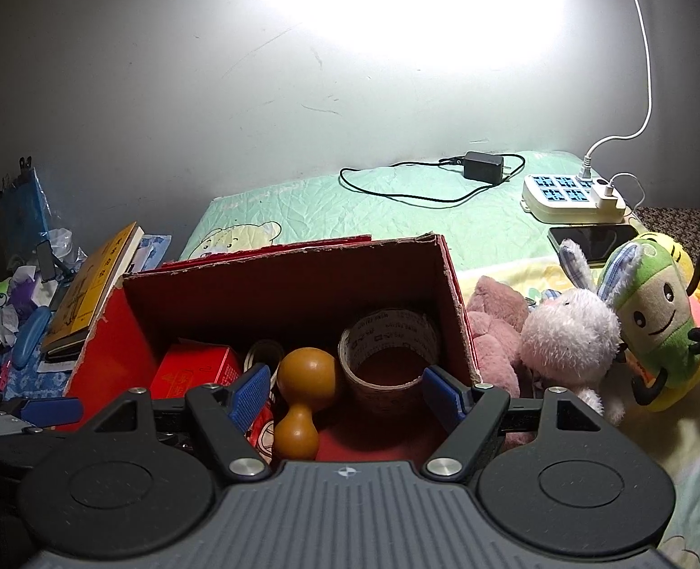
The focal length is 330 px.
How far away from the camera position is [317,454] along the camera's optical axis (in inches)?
10.16

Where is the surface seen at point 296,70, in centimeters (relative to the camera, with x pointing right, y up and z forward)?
(-8.9, 35.3, 47.0)

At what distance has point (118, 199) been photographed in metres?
0.604

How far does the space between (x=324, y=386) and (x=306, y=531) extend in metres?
0.223

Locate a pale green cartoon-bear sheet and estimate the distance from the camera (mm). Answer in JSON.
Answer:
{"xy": [392, 210], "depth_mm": 498}

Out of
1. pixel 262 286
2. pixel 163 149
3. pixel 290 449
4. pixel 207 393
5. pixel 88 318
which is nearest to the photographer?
pixel 207 393

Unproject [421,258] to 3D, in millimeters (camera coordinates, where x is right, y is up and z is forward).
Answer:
(54, 20, 251)

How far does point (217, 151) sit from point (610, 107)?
0.811 metres

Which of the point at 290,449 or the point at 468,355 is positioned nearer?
the point at 468,355

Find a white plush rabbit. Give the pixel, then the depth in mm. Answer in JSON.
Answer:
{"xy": [568, 337], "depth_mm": 176}

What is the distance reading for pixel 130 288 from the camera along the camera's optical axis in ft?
0.901

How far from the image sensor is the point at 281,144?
0.567 metres

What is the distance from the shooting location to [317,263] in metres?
0.258

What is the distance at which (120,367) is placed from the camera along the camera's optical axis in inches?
9.92

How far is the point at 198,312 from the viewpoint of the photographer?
297 millimetres

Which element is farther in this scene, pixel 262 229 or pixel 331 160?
pixel 331 160

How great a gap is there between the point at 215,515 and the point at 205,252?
51.2 centimetres

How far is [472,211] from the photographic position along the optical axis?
0.467m

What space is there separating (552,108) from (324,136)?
1.470ft

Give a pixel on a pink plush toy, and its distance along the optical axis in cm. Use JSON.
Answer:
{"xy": [496, 319], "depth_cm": 26.4}
